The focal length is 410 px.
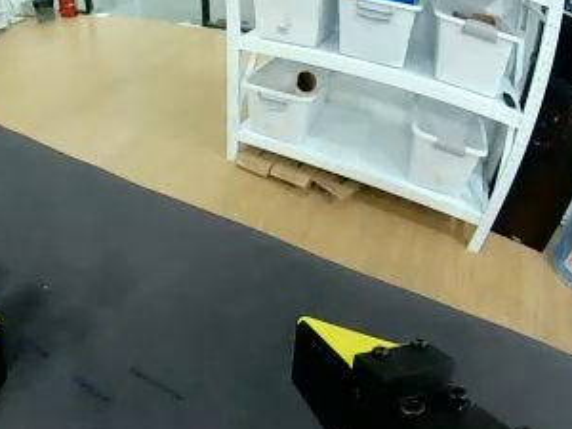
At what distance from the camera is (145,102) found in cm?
205.2

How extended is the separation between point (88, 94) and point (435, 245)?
6.567 ft

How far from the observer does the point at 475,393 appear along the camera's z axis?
0.289 meters

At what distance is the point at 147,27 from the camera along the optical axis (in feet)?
10.021

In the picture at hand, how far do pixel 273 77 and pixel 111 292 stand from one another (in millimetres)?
1389

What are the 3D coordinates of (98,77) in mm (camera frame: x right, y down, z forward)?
(-1161, -882, 2253)

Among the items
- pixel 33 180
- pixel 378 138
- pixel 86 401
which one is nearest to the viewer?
pixel 86 401

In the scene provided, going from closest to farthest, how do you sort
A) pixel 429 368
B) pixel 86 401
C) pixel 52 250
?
pixel 429 368 < pixel 86 401 < pixel 52 250

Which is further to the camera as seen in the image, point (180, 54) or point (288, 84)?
point (180, 54)

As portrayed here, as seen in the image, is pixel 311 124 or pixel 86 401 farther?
pixel 311 124

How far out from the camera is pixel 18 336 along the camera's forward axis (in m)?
0.267

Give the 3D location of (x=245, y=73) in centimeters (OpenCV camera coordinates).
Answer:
(-15.1, -57.6, 158.4)

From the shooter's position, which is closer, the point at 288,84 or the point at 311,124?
the point at 288,84

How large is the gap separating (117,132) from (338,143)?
1055 mm

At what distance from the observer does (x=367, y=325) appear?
1.091 ft

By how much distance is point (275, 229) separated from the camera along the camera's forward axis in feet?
4.736

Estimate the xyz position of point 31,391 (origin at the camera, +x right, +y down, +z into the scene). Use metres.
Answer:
(-0.177, 0.139, 0.236)

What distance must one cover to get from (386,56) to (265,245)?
1062mm

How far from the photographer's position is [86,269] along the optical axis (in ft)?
1.094

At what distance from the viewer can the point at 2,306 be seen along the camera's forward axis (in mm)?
283

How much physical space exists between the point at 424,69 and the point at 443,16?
21.8 cm

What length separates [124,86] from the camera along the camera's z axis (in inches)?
85.85

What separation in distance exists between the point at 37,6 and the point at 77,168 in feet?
13.143
